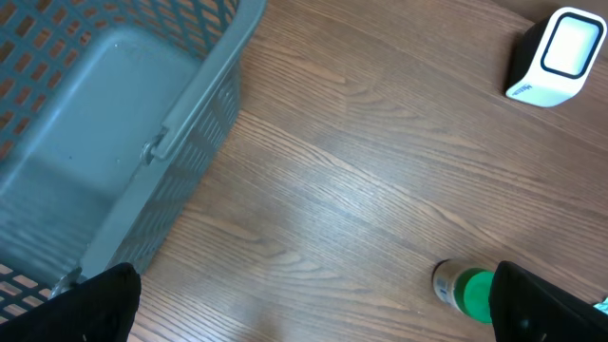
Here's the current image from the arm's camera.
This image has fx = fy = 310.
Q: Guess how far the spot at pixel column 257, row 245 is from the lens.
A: 46.0 centimetres or so.
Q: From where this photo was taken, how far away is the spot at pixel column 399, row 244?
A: Its depth is about 47.8 centimetres.
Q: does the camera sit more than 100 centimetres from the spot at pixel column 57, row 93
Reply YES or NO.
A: NO
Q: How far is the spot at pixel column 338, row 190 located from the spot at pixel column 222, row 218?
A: Somewhere around 18.0 centimetres.
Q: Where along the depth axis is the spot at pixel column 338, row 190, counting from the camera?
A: About 47.8 centimetres from the camera.
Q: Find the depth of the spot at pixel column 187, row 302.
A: Roughly 44.4 centimetres.
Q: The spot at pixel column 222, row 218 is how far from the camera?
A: 46.0 centimetres, roughly.
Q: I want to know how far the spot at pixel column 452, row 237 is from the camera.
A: Somewhere near 48.6 centimetres.
